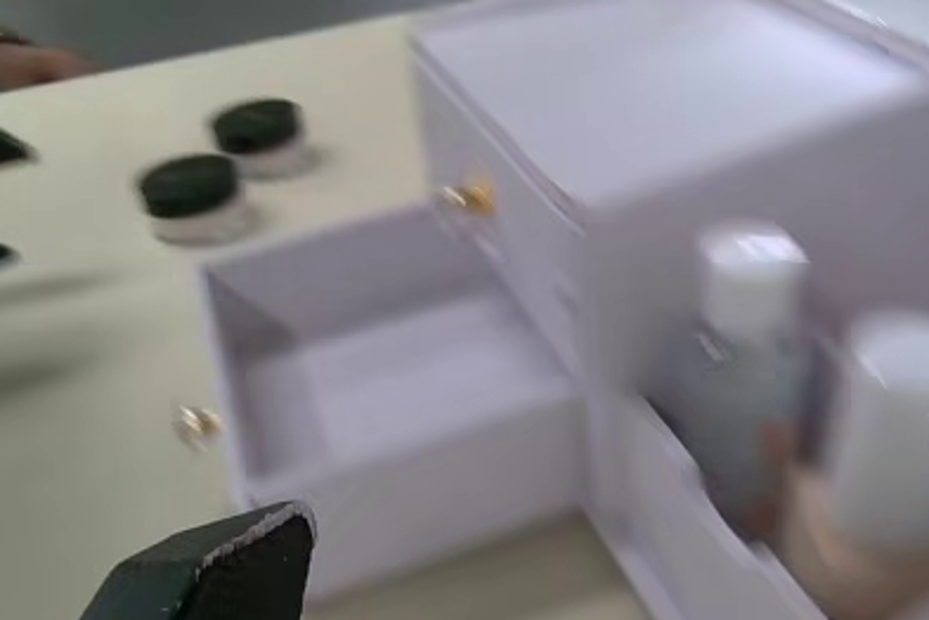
- Suppose the cap near (755, 263) gets bumped leftward in the photo. Does that move it toward the centre?
Options: yes | no
- yes
- Which of the image's two halves, right or left, should you print if you want the cap near (755, 263) in the print?
Options: right | left
- right
